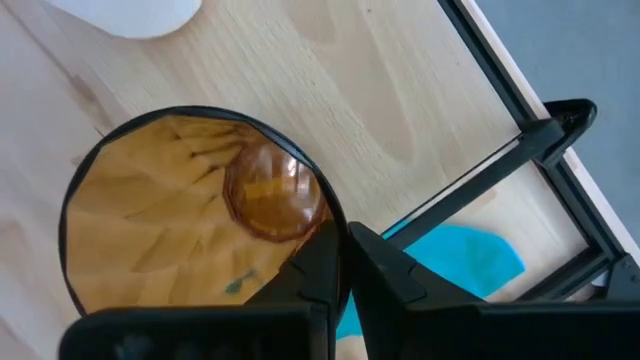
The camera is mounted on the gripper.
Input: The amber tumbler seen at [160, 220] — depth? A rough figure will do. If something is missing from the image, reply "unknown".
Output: Roughly 0.11 m
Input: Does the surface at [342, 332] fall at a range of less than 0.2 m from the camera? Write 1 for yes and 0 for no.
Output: 0
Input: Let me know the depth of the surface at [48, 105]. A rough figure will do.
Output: Roughly 0.34 m
